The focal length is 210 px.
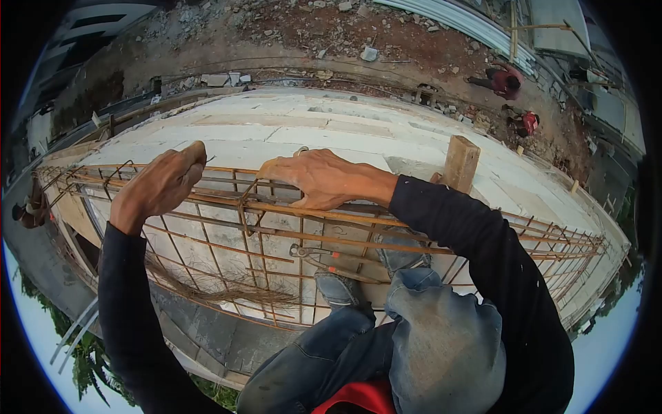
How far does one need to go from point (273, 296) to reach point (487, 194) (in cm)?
64.3

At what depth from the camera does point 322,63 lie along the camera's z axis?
10.367 feet

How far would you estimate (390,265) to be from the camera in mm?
420

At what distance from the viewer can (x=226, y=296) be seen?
58.5 centimetres

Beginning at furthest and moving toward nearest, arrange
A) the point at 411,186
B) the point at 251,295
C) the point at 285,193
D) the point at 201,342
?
the point at 201,342 > the point at 251,295 > the point at 285,193 > the point at 411,186

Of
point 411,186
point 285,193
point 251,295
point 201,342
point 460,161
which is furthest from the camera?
point 201,342

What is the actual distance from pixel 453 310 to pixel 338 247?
34.1 centimetres

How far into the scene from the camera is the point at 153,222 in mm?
440

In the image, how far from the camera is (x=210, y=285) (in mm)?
558

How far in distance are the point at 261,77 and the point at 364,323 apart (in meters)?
4.141

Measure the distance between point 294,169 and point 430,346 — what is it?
25.9cm

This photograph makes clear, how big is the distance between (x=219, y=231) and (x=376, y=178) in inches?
16.17

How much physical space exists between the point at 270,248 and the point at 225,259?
155 millimetres

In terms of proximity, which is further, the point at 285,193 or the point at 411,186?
the point at 285,193

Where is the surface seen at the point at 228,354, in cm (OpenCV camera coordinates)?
(-151.5, 218.4, 239.2)

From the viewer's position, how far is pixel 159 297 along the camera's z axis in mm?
1085

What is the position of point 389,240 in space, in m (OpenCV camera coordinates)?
(0.119, 0.061, 0.403)

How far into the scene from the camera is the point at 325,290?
19.80 inches

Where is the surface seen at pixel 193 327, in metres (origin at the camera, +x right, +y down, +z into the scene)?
(-1.350, 1.182, 1.567)

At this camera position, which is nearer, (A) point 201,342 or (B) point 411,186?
(B) point 411,186

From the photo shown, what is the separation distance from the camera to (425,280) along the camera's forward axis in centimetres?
39.4

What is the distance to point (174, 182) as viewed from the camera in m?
0.185
